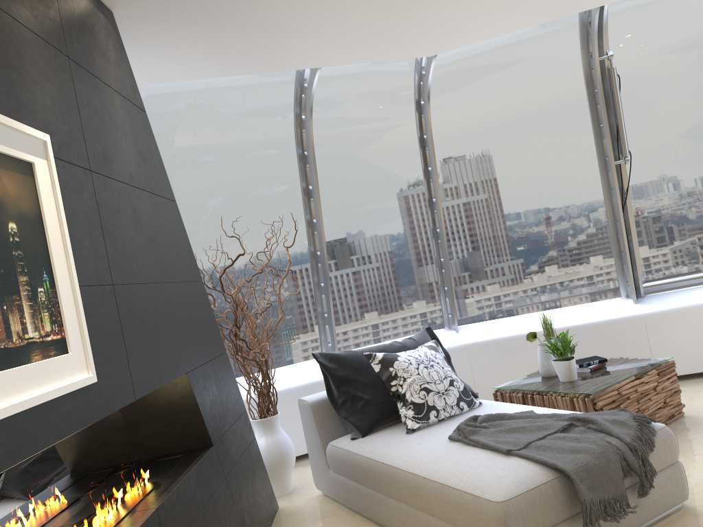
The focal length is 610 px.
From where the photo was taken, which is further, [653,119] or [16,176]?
[653,119]

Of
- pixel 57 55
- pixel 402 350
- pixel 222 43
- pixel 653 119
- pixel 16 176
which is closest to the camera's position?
pixel 16 176

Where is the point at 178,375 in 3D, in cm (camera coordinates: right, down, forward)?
(-78, 50, 274)

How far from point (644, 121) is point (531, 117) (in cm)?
96

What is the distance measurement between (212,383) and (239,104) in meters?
2.59

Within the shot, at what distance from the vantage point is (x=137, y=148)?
9.28ft

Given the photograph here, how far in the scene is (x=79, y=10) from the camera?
248 centimetres

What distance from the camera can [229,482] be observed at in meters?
3.18

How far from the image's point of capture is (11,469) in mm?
2047

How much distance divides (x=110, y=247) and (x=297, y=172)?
317 cm

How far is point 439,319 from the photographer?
20.2ft

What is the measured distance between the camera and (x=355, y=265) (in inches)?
226

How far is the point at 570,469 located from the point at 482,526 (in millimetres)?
451

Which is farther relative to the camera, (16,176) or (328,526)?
(328,526)

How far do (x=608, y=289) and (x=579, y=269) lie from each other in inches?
13.3

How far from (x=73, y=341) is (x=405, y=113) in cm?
426

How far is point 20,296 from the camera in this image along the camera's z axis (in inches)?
64.6

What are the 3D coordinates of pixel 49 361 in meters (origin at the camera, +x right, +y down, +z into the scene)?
(-0.84, 0.27, 1.70)

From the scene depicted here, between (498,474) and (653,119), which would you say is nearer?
(498,474)

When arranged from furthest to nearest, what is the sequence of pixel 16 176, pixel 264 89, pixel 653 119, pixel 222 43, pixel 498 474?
pixel 653 119
pixel 264 89
pixel 222 43
pixel 498 474
pixel 16 176

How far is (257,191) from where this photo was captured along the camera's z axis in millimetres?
5276

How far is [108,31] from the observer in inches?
109

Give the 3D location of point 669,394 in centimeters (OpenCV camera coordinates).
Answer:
(222, 92, 425)
